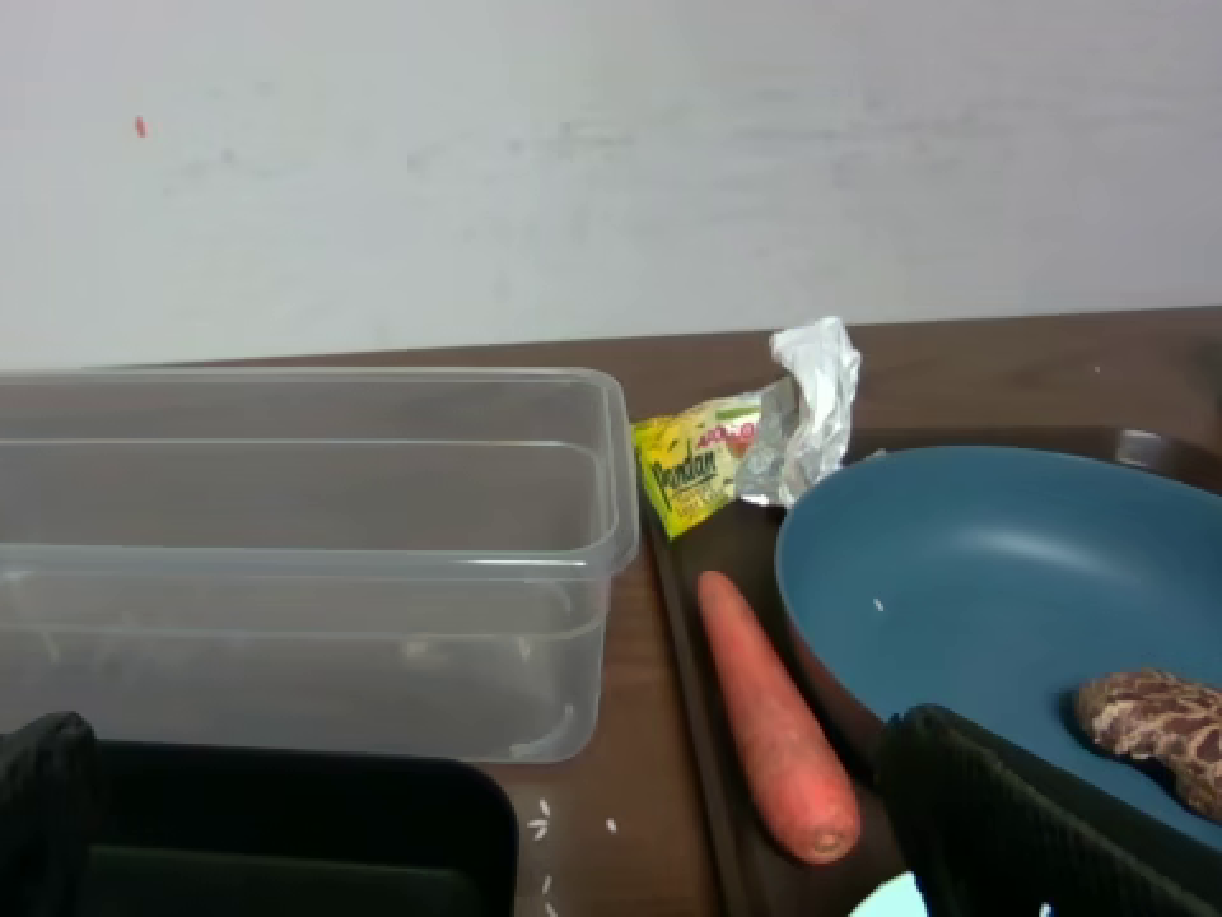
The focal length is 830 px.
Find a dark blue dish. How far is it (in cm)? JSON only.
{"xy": [1057, 569], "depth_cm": 34.9}
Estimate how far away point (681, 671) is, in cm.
32.1
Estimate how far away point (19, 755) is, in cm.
8.0
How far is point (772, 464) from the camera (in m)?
0.40
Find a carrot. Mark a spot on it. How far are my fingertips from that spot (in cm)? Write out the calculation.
Where the fingertips would meet: pixel (486, 751), depth ~ 9.5 cm
Carrot: pixel (803, 790), depth ~ 24.3 cm
Ahead = object depth - fingertip depth = 24.3 - 9.5 = 14.8 cm
Right of the fingertips ~ 9.2 cm
Down from the fingertips ~ 6.4 cm
Distance = sqrt(ahead**2 + right**2 + down**2) = sqrt(14.8**2 + 9.2**2 + 6.4**2) = 18.6 cm
